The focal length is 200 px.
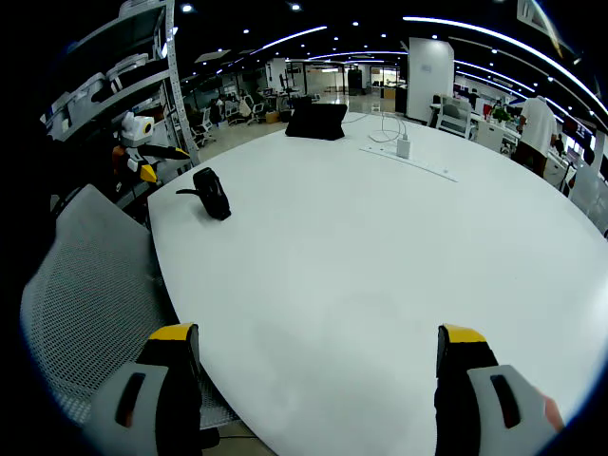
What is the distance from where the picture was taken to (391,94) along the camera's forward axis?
4618mm

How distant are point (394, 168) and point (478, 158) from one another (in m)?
0.433

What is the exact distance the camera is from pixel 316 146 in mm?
591

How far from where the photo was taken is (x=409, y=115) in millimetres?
4466

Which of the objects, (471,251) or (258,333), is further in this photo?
(471,251)

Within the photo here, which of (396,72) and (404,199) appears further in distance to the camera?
(396,72)

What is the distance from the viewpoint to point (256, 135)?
3522 mm

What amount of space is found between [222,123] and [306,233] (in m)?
5.690

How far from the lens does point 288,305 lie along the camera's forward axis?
21.9cm

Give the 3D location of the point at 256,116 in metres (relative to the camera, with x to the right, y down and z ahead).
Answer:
(-1.423, -3.028, 4.452)

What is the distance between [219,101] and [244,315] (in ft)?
19.666

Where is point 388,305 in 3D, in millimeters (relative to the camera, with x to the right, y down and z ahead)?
(85, 80, 205)

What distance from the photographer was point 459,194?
35.0 cm

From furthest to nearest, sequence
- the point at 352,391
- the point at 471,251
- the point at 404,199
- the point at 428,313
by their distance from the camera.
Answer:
the point at 404,199 > the point at 471,251 > the point at 428,313 > the point at 352,391

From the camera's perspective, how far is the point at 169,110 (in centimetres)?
104.0

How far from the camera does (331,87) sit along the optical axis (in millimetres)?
5014

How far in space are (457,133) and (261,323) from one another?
3.013 metres

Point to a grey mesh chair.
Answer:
[85,294]

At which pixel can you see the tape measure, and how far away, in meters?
[211, 193], 0.331 meters
